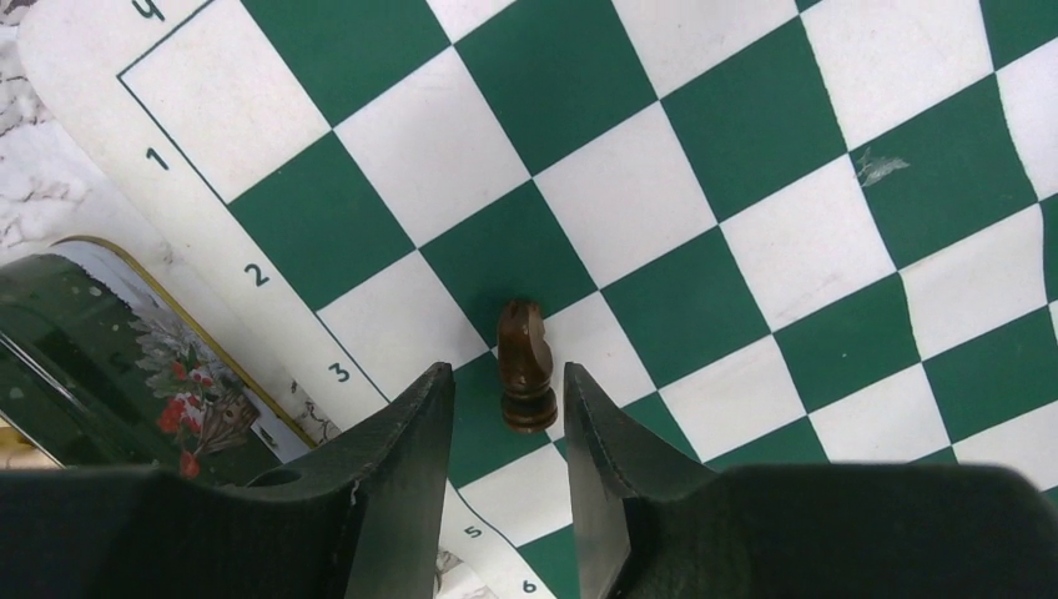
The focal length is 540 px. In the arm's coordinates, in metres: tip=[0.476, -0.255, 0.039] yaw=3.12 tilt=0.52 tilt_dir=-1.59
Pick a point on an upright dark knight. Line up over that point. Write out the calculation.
Upright dark knight: at (525, 357)
Going straight down, the gripper lands at: (507, 374)
Gap right in the picture ~ 0.006 m
Gap up in the picture ~ 0.008 m
Picture right, in the arm's axes = (cos(yaw), sin(yaw)) = (cos(3.12), sin(3.12)) = (-1.000, 0.022)
Picture up, in the arm's axes = (-sin(yaw), cos(yaw)) = (-0.022, -1.000)
Move = gap right * picture right + gap up * picture up = 0.006 * (-1.000, 0.022) + 0.008 * (-0.022, -1.000) = (-0.006, -0.008) m
Target = tip + move = (0.476, -0.255) + (-0.006, -0.008) = (0.470, -0.263) m
Distance to move = sqrt((-0.006)**2 + (-0.008)**2) = 0.010 m
Lined up already (within 0.02 m)? 0.010 < 0.02, so yes
